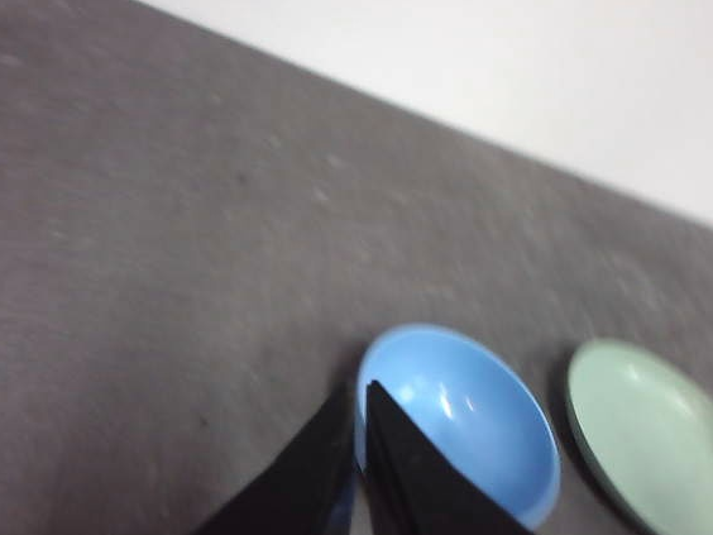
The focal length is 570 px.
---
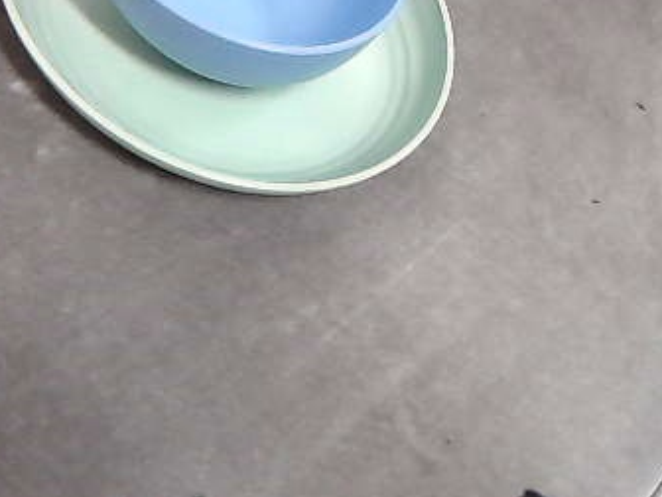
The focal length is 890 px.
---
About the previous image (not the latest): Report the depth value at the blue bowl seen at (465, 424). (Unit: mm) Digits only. 393
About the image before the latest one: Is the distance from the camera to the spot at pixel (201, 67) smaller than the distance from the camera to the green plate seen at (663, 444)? no
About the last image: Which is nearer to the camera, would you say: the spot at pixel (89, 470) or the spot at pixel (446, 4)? spot at pixel (89, 470)
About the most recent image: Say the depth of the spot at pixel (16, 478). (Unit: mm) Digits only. 295
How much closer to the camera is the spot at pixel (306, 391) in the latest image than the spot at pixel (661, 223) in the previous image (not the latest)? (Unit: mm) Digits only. 537
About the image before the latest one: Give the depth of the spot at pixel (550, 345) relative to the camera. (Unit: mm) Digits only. 533
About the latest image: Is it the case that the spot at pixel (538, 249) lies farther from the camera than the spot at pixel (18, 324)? yes
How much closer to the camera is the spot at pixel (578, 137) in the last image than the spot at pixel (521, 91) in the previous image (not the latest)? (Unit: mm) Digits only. 297
